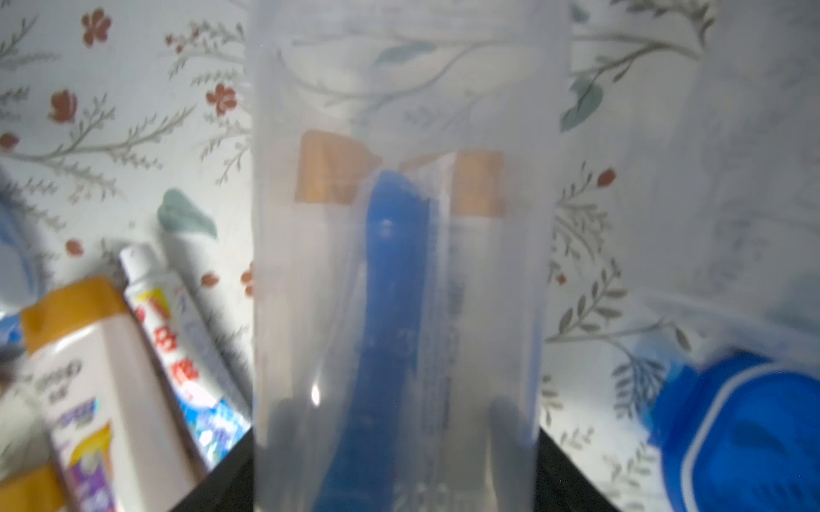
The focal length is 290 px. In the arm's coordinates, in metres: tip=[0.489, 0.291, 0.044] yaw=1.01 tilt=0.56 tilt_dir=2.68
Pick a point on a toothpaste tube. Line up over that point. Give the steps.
Toothpaste tube: pixel (209, 397)
Spot straight below the gripper: (403, 382)
Offset right in the image ≈ -0.077 m
Offset up in the image ≈ -0.002 m
Image right, in the arm's axes = (cos(yaw), sin(yaw)) = (cos(1.01), sin(1.01)) = (0.532, 0.847)
Image up, in the arm's axes = (-sin(yaw), cos(yaw)) = (-0.847, 0.532)
Move = offset right × image right + offset up × image up = -0.077 × (0.532, 0.847) + (-0.002) × (-0.847, 0.532) = (-0.039, -0.066) m
Target = tip + move = (0.489, 0.291) + (-0.039, -0.066) = (0.450, 0.225) m
Length of the move = √((-0.039)² + (-0.066)²) = 0.077 m
Lined up already (within 0.02 m)? 0.077 ≥ 0.02, so no
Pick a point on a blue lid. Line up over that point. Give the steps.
Blue lid: pixel (733, 418)
Spot straight below the gripper: (403, 382)
Offset right in the image ≈ 0.132 m
Offset up in the image ≈ -0.008 m
Image right, in the arm's axes = (cos(yaw), sin(yaw)) = (cos(1.01), sin(1.01)) = (0.532, 0.847)
Image up, in the arm's axes = (-sin(yaw), cos(yaw)) = (-0.847, 0.532)
Move = offset right × image right + offset up × image up = 0.132 × (0.532, 0.847) + (-0.008) × (-0.847, 0.532) = (0.077, 0.108) m
Target = tip + move = (0.489, 0.291) + (0.077, 0.108) = (0.566, 0.399) m
Length of the move = √(0.077² + 0.108²) = 0.133 m
Lined up already (within 0.02 m)? 0.133 ≥ 0.02, so no
